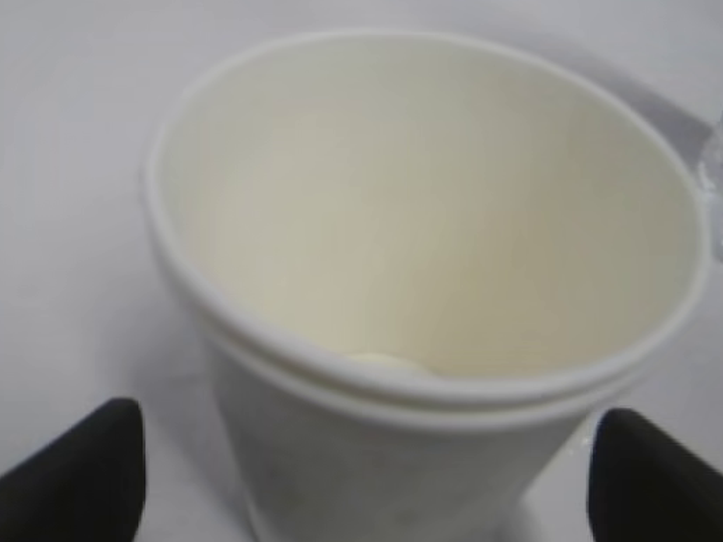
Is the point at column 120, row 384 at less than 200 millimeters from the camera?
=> Yes
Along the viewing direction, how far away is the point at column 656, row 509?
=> 98 millimeters or so.
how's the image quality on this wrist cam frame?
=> It's soft and a bit blurry, with little fine detail.
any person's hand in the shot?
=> No, none visible.
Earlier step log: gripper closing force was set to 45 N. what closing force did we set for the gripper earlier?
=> 45 N
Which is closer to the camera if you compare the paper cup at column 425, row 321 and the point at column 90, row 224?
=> The paper cup at column 425, row 321 is closest.
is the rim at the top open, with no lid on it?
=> Yes, the top is open and nothing is covering it.
